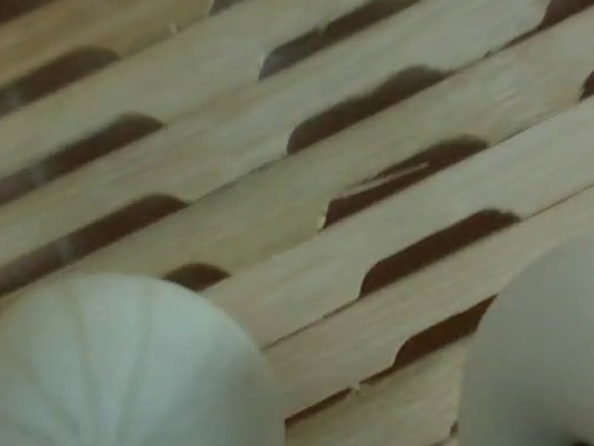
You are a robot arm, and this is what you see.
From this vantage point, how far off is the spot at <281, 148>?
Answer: I'd estimate 178 millimetres.
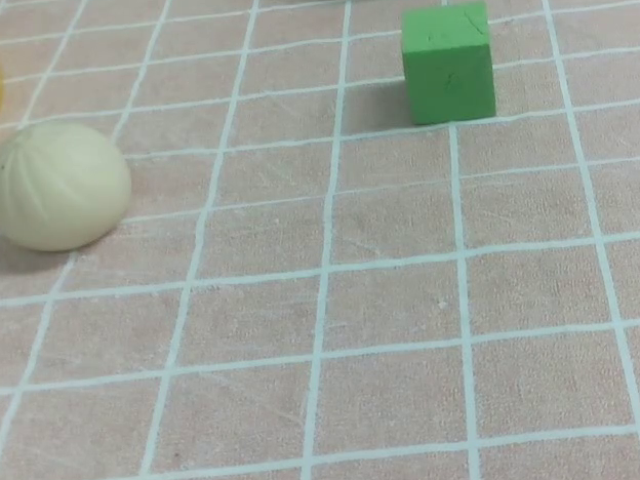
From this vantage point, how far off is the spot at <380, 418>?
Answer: I'd estimate 284 millimetres.
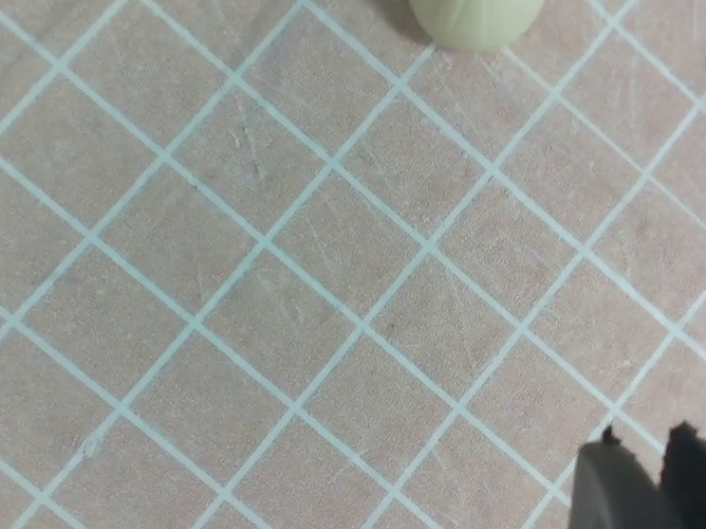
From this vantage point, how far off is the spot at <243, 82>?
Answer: I'd estimate 332 millimetres.
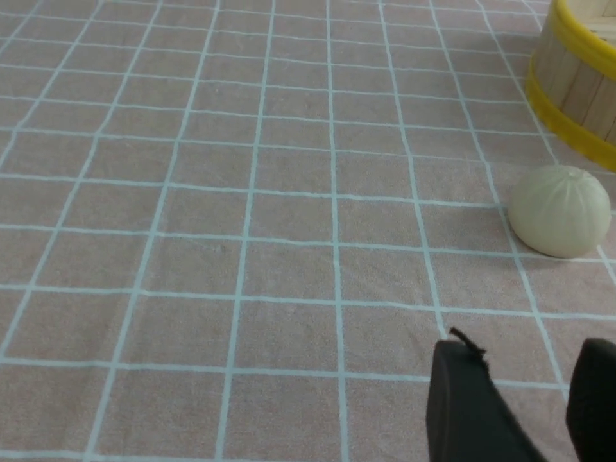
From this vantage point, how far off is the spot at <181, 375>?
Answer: I'd estimate 240 millimetres.
